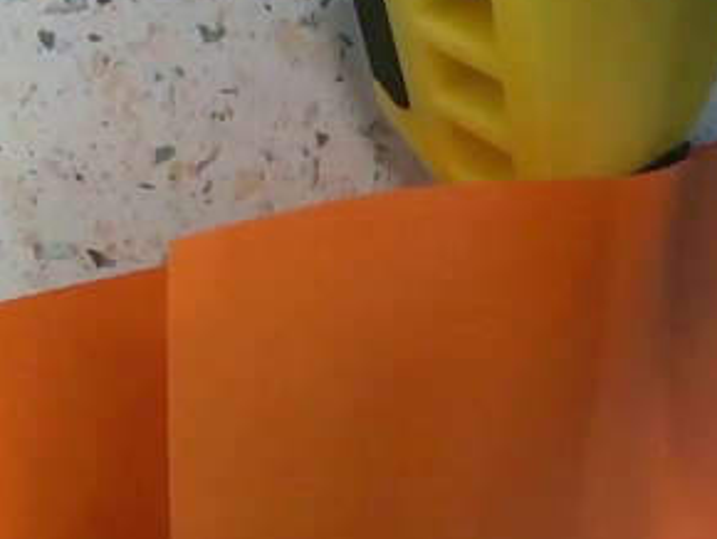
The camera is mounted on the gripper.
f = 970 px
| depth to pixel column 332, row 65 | 13.4 centimeters. |
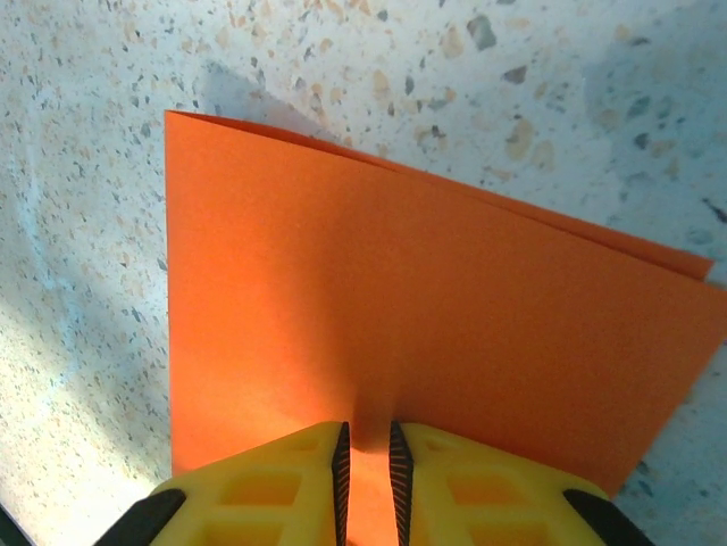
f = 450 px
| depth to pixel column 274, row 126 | 8.6 centimeters. |
